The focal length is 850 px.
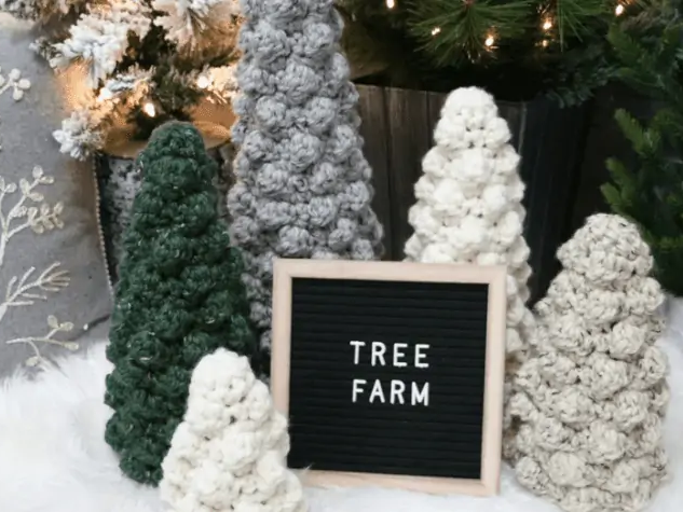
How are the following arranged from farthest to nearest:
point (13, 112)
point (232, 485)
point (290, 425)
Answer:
point (13, 112)
point (290, 425)
point (232, 485)

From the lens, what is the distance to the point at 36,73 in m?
1.03

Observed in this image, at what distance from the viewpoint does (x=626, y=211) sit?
43.4 inches

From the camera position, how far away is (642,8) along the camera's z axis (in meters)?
1.20

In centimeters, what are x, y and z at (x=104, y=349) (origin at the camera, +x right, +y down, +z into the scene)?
(-30, 12, 106)

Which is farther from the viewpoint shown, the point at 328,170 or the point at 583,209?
the point at 583,209

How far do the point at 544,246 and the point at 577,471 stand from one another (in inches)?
23.1

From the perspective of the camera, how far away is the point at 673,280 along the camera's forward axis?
111 centimetres

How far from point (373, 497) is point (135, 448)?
236mm

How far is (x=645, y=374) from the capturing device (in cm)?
79

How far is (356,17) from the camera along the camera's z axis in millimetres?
1201

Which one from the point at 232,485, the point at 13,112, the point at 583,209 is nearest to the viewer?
the point at 232,485

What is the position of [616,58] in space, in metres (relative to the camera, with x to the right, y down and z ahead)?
(0.39, -0.28, 1.21)

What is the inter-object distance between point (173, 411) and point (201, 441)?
0.32 ft

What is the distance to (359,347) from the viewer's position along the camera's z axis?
2.76 ft

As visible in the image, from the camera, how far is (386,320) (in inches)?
33.0

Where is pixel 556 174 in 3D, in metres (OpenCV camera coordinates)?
(0.33, -0.13, 1.31)

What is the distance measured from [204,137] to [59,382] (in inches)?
14.4

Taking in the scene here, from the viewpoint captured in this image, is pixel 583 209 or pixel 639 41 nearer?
pixel 639 41

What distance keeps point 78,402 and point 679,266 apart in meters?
0.75

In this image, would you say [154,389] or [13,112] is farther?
[13,112]

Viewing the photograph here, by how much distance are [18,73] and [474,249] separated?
59cm

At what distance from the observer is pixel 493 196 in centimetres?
85
